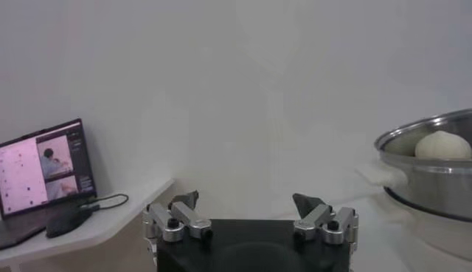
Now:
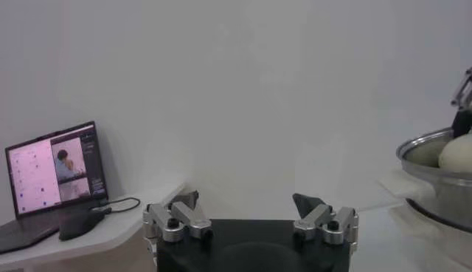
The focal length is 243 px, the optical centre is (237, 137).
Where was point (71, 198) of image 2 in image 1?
[59, 196]
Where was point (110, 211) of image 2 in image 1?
[99, 208]
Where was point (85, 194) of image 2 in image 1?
[72, 192]
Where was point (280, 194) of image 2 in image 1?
[271, 189]
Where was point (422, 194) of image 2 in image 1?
[396, 181]
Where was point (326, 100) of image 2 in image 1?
[311, 95]
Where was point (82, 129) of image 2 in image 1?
[69, 127]
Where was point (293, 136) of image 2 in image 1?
[280, 130]
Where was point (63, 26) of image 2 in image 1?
[45, 22]
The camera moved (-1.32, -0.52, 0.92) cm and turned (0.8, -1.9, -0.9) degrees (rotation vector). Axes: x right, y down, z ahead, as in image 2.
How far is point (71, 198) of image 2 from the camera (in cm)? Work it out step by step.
Same point in image 1: (59, 196)
Lens distortion: small
Corrected for the turn = (59, 196) rotated by (-0.8, 1.9, 0.9) degrees = (70, 195)
Disparity in y = 195 - 198 = -3 px, too small to triangulate
Estimated depth ≈ 75.6 cm
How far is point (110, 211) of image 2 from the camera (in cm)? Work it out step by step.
Same point in image 1: (99, 208)
Lens distortion: small
Corrected for the turn = (99, 208) rotated by (-0.8, 1.9, 0.9) degrees = (108, 208)
Disparity in y = 208 - 211 = -3 px, too small to triangulate
Estimated depth ≈ 59.2 cm
